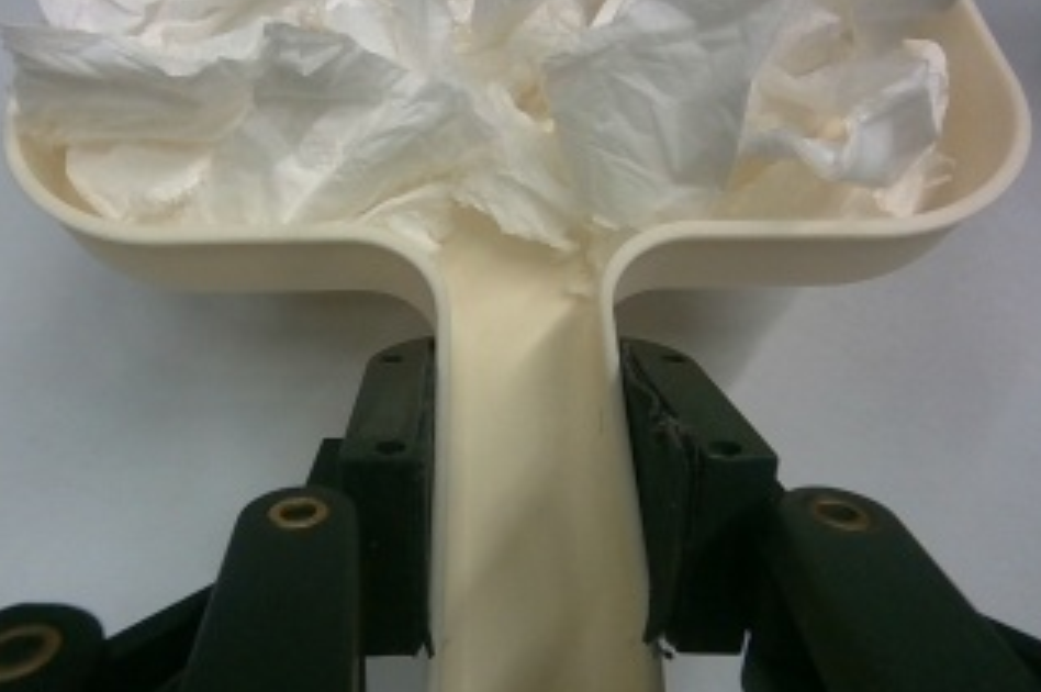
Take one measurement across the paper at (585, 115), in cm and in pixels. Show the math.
True size ≈ 14.2 cm
Edges: (18, 115), (943, 115)
Size in pixels = 943 - 18 = 925 px
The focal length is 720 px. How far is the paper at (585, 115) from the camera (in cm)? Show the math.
Distance from the camera = focal length × true size / size in pixels = 720 × 14.2 / 925 = 11.1 cm
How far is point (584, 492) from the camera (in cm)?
9.1
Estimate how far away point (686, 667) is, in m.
0.13
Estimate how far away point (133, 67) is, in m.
0.11
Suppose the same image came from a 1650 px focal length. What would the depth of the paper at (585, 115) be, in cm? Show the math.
Distance from the camera = focal length × true size / size in pixels = 1650 × 14.2 / 925 = 25.3 cm
